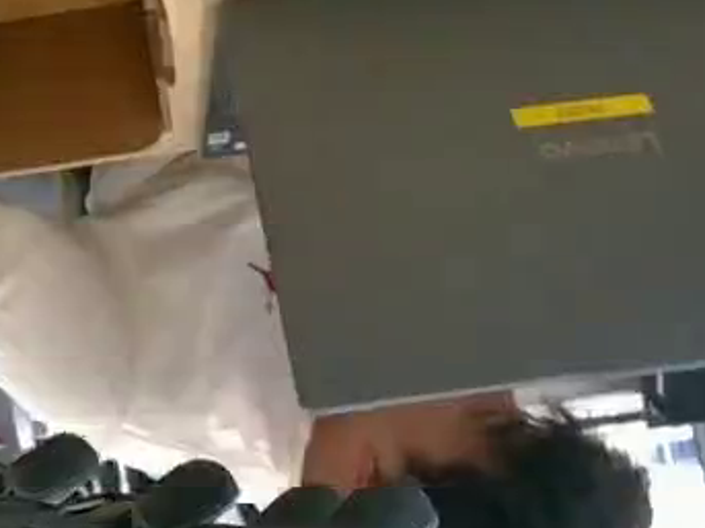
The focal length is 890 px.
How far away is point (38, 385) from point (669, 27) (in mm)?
557

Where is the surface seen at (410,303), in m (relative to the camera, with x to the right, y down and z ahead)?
(0.025, 0.019, 0.441)

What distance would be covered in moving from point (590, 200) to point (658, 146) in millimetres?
52

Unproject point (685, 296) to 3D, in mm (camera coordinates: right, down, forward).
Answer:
(155, 16, 466)

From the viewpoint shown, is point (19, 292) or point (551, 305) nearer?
point (551, 305)

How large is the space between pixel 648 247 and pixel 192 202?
48.2 centimetres

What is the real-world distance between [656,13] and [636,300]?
184mm

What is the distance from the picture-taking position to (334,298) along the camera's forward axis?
43.6cm

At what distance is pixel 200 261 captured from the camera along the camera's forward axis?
0.846 m

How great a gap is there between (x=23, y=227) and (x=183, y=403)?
0.738 feet

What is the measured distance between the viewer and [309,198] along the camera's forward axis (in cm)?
45.9

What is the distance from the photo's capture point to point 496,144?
0.492m

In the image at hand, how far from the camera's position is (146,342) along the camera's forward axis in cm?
82.0

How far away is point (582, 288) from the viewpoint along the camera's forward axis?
460 millimetres

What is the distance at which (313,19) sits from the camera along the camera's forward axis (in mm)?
511

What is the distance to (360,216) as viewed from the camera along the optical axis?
18.06 inches

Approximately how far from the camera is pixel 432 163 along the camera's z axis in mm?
480

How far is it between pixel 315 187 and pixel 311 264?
4.4 cm

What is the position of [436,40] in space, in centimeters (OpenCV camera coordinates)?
(4.3, -12.4, 51.8)
